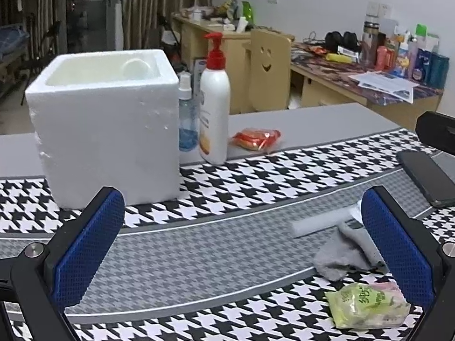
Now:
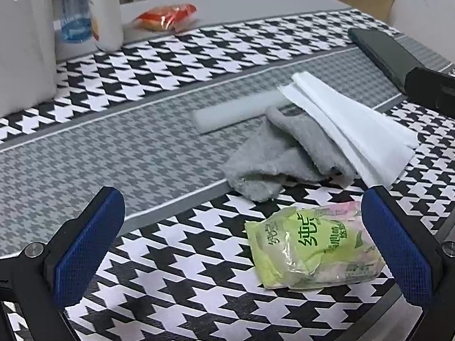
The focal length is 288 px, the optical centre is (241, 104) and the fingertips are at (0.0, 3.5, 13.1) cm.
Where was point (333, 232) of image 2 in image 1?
[378, 296]
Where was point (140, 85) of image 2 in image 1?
[246, 197]
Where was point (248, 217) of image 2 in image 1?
[326, 289]
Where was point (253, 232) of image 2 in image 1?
[332, 296]
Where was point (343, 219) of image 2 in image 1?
[383, 290]
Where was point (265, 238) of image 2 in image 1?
[340, 298]
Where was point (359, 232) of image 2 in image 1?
[392, 297]
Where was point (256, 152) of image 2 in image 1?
[332, 251]
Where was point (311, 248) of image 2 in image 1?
[365, 304]
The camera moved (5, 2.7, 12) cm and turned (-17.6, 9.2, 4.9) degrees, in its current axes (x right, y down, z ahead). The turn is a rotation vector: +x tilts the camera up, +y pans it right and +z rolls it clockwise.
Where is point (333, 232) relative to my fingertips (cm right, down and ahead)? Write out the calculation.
In image 1: (378, 296)
Lens distortion: too large to triangulate
Depth by eye: about 13.0 cm
Right of the camera: about 4.6 cm
Down from the camera: about 6.4 cm
From the fingertips = (right, down, depth) - fingertips = (4.6, 6.4, 13.0) - (0.0, 3.5, 13.1) = (4.6, 2.9, -0.1) cm
Would closing now pinch that exact spot? no
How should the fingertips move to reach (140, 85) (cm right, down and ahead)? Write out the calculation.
In image 1: (246, 197)
Lens distortion: too large to triangulate
Depth by eye: about 27.2 cm
Right of the camera: about -10.0 cm
Down from the camera: about -1.9 cm
From the fingertips = (right, down, depth) - fingertips = (-10.0, -1.9, 27.2) - (0.0, 3.5, 13.1) = (-10.0, -5.4, 14.1) cm
Would closing now pinch that exact spot? no
